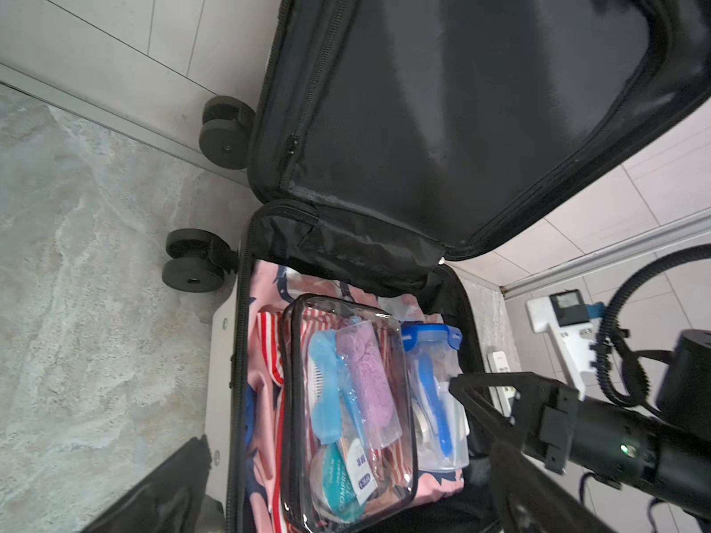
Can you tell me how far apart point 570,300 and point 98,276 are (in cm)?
46.8

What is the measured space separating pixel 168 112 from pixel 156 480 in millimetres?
416

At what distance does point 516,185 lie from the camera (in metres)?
0.389

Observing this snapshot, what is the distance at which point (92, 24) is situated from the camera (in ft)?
0.962

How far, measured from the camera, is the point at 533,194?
15.80 inches

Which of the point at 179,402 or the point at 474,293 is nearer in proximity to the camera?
the point at 179,402

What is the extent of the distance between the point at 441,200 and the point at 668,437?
29.1 cm

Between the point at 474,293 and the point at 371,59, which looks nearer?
the point at 371,59

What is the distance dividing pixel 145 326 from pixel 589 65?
47.5cm

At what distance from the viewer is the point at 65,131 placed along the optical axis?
0.306 meters

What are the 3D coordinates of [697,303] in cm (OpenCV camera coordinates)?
(65.3, 6.7, 58.1)

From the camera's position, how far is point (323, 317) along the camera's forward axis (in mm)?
295

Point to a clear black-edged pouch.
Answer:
(353,405)

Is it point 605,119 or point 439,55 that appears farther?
point 605,119

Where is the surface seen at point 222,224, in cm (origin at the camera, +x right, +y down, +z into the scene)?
(-16.8, -4.9, 37.6)

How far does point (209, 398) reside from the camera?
0.884 ft

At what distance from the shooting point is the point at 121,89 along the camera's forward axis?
0.344 meters

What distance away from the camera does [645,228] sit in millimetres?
631
